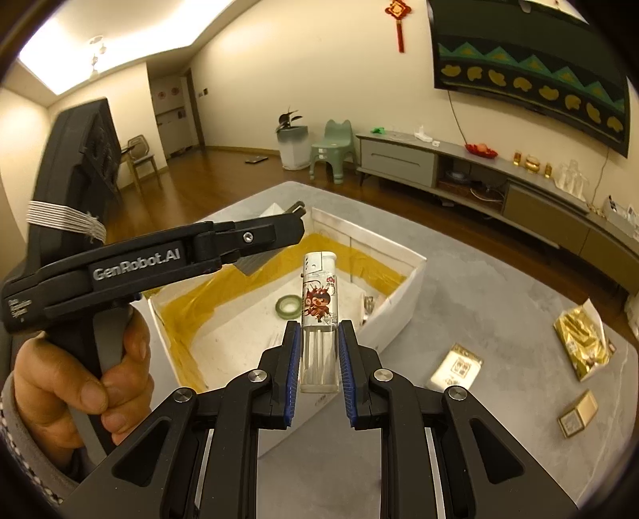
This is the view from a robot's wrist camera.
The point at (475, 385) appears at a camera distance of 0.26 metres.
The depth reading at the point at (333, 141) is 1.98 metres.
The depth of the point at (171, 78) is 3.63 metres.
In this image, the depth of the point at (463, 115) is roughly 1.23 metres.
